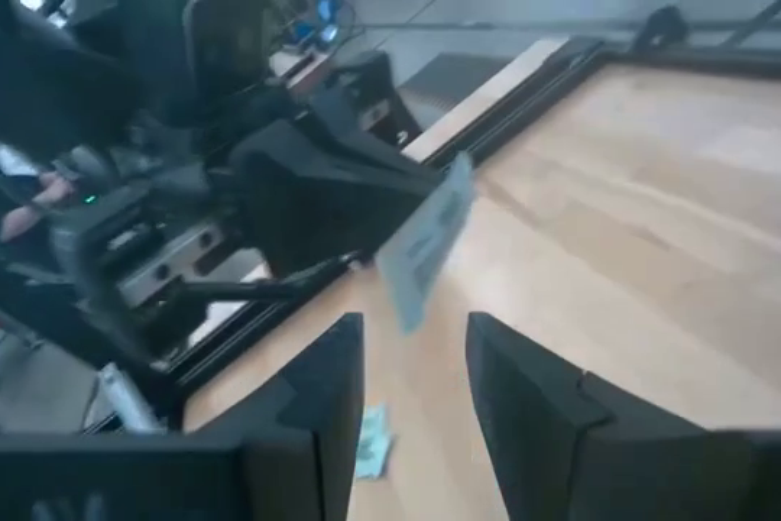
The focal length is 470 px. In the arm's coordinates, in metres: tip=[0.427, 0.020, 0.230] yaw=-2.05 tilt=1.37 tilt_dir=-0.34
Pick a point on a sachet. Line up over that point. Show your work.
Sachet: at (430, 252)
Going straight down, the gripper lands: below the picture
Offset right in the picture ≈ 0.002 m
Offset up in the picture ≈ 0.047 m
Picture right, in the arm's axes = (cos(yaw), sin(yaw)) = (cos(-2.05), sin(-2.05)) = (-0.461, -0.887)
Picture up, in the arm's axes = (-sin(yaw), cos(yaw)) = (0.887, -0.461)
Move = offset right × picture right + offset up × picture up = 0.002 × (-0.461, -0.887) + 0.047 × (0.887, -0.461) = (0.041, -0.023) m
Goal = tip + move = (0.427, 0.020) + (0.041, -0.023) = (0.468, -0.003) m
Length of the move = √(0.041² + (-0.023)²) = 0.047 m
Already lined up (within 0.02 m)? 0.047 ≥ 0.02, so no
